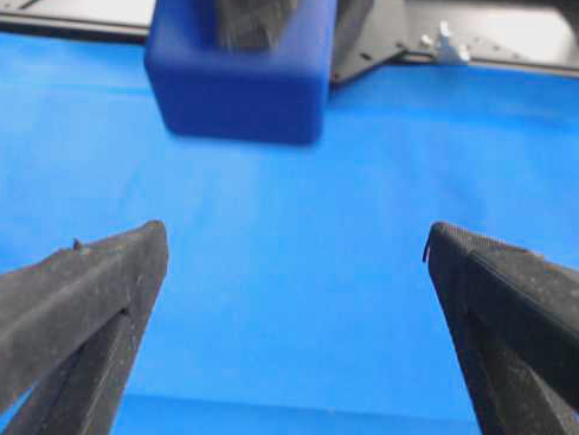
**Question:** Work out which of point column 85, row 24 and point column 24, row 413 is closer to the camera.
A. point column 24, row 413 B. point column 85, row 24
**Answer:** A

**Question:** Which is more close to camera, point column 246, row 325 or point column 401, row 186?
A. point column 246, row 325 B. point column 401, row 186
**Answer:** A

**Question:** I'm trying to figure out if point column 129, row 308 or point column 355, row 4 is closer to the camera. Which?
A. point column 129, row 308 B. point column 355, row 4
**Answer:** A

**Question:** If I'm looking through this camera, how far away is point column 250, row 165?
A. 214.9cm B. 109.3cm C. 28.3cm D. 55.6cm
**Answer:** D

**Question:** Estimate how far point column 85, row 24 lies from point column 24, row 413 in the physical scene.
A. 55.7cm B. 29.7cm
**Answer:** A

